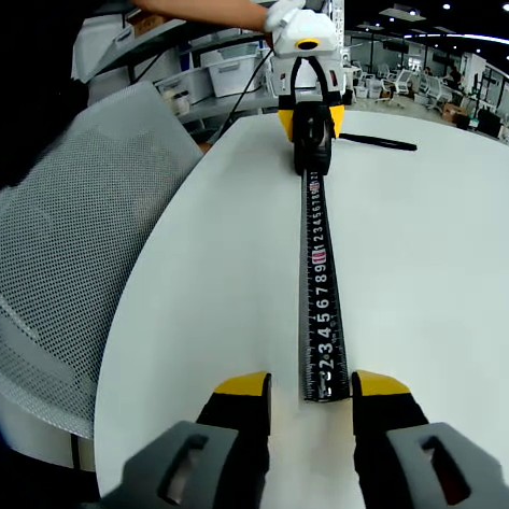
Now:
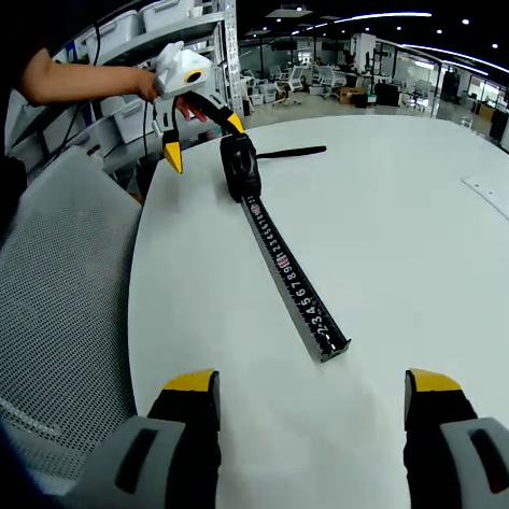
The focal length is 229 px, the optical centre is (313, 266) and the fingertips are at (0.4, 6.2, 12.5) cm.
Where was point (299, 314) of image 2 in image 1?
[308, 330]
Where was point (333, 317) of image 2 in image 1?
[350, 350]
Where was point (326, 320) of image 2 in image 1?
[337, 353]
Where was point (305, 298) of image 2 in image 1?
[324, 313]
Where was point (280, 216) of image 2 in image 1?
[339, 203]
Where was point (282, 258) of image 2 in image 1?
[319, 252]
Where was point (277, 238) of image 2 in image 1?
[323, 226]
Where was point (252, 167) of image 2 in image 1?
[324, 140]
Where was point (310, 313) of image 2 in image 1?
[321, 336]
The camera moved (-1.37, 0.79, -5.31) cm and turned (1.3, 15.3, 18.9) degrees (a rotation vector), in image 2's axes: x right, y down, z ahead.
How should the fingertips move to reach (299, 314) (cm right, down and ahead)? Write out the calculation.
Match in image 1: (308, 330)
Lens distortion: small
With the camera's turn undone = (308, 330) rotated by (-1.3, -15.3, -18.9) degrees = (269, 346)
Shift in y = 346 - 314 = 32 px
Pixels from centre = 346 - 266 = 80 px
Depth = (focal length × move down - pixels from centre × move ahead) / shift = (229 × 0.79 - 80 × (-5.31)) / 32 = (180.91 - (-424.8)) / 32 = 605.71 / 32 = 18.9 cm
Right of the camera = (x - centre x) × depth / focal length = (299 - 313) × 18.9 / 229 = -1.2 cm
Down from the camera = (y - centre y) × depth / focal length = (314 - 266) × 18.9 / 229 = 4.0 cm
From the fingertips = (right, down, depth) - fingertips = (-1.2, 4.0, 18.9) - (0.4, 6.2, 12.5) = (-1.6, -2.2, 6.4) cm
Between the fingers? no
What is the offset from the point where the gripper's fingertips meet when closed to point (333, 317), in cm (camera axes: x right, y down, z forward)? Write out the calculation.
Match in image 1: (350, 350)
Lens distortion: small
With the camera's turn undone = (350, 350) rotated by (-1.3, -15.3, -18.9) degrees = (315, 348)
Shift in y = 348 - 317 = 31 px
Pixels from centre = 348 - 266 = 82 px
Depth = (focal length × move down - pixels from centre × move ahead) / shift = (229 × 0.79 - 82 × (-5.31)) / 31 = (180.91 - (-435.42)) / 31 = 616.33 / 31 = 19.9 cm
Right of the camera = (x - centre x) × depth / focal length = (333 - 313) × 19.9 / 229 = 1.7 cm
Down from the camera = (y - centre y) × depth / focal length = (317 - 266) × 19.9 / 229 = 4.4 cm
From the fingertips = (right, down, depth) - fingertips = (1.7, 4.4, 19.9) - (0.4, 6.2, 12.5) = (1.3, -1.8, 7.4) cm
Between the fingers? no
